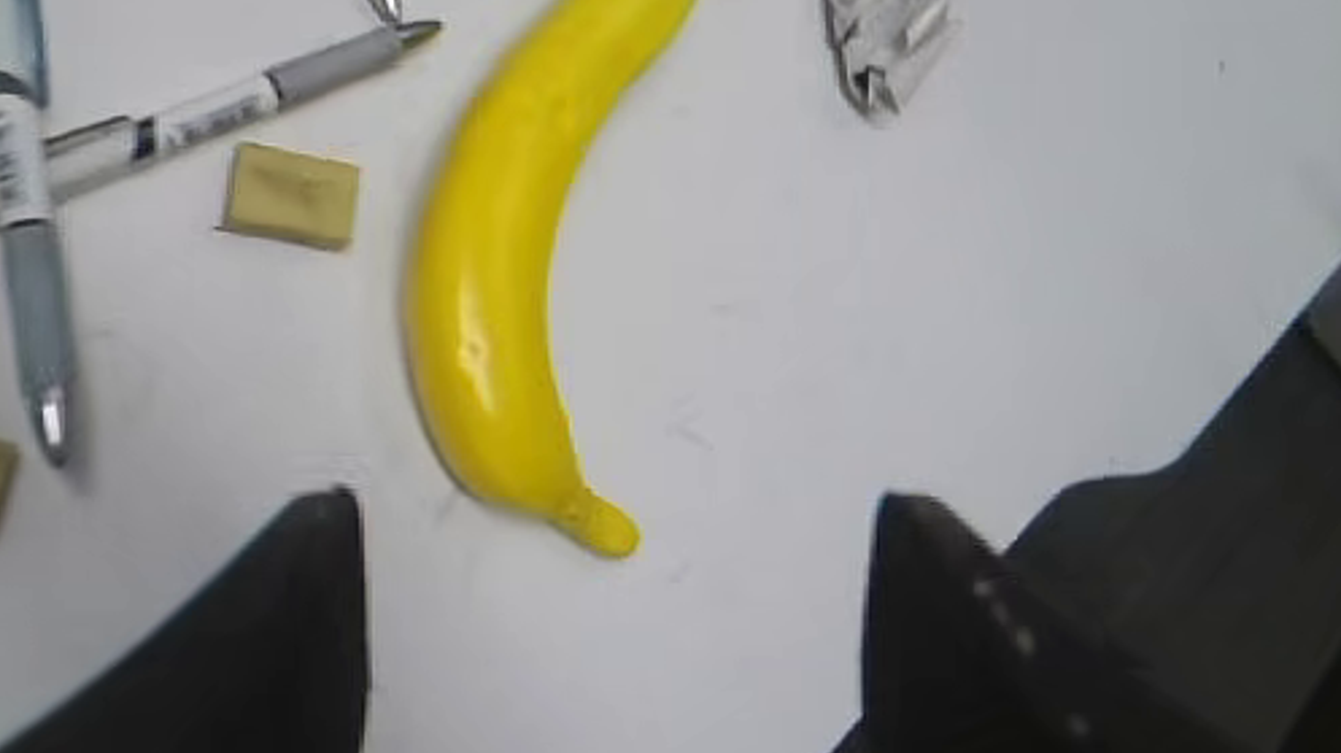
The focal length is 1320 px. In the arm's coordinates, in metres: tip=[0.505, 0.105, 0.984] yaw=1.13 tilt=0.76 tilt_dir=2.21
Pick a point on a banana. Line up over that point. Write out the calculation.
Banana: at (473, 300)
Going straight down, the gripper lands at: (216, 615)
Gap right in the picture ≈ 0.052 m
Gap up in the picture ≈ 0.077 m
Picture right, in the arm's axes = (cos(yaw), sin(yaw)) = (cos(1.13), sin(1.13)) = (0.427, 0.904)
Picture up, in the arm's axes = (-sin(yaw), cos(yaw)) = (-0.904, 0.427)
Move = gap right × picture right + gap up × picture up = 0.052 × (0.427, 0.904) + 0.077 × (-0.904, 0.427) = (-0.047, 0.080) m
Goal = tip + move = (0.505, 0.105) + (-0.047, 0.080) = (0.458, 0.185) m
Length of the move = √((-0.047)² + 0.080²) = 0.093 m
Lined up before moving (within 0.02 m)? 0.093 ≥ 0.02, so no
